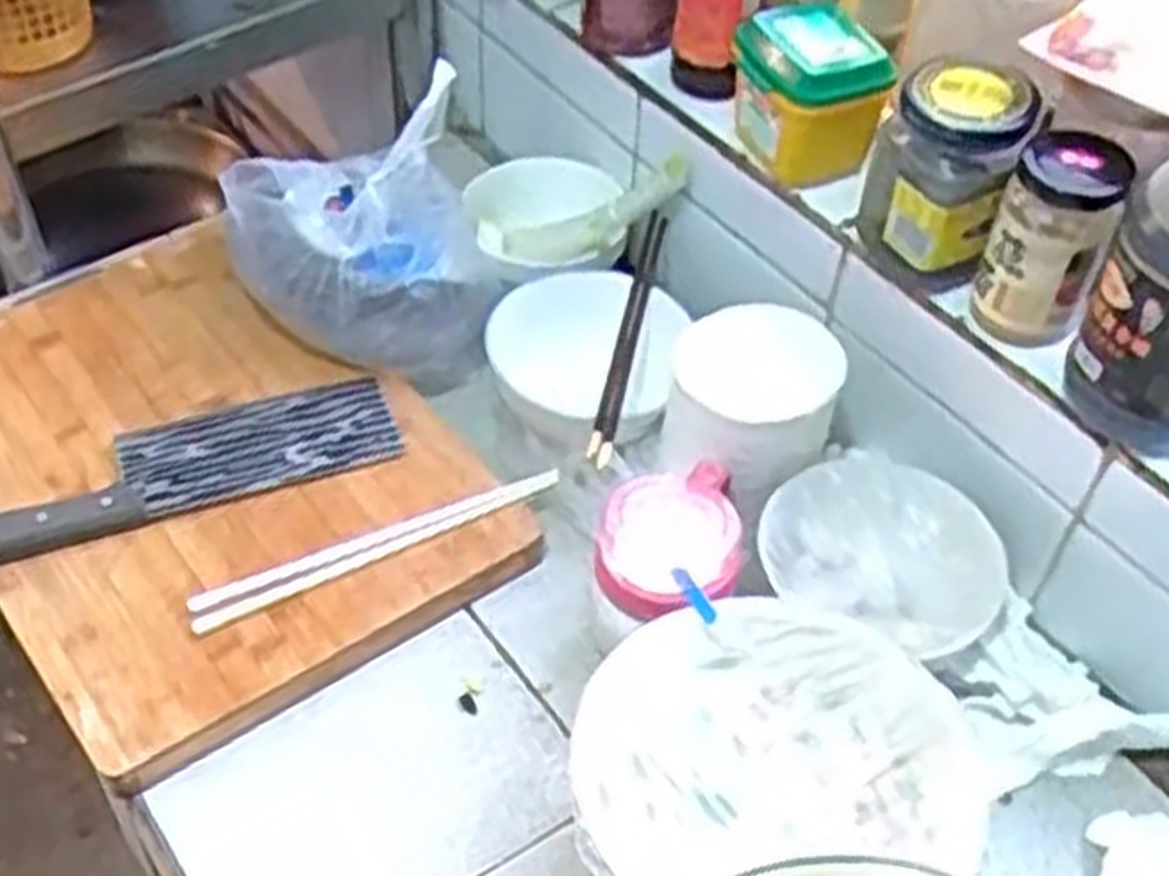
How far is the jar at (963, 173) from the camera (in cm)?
71.5
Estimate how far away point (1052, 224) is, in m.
0.661
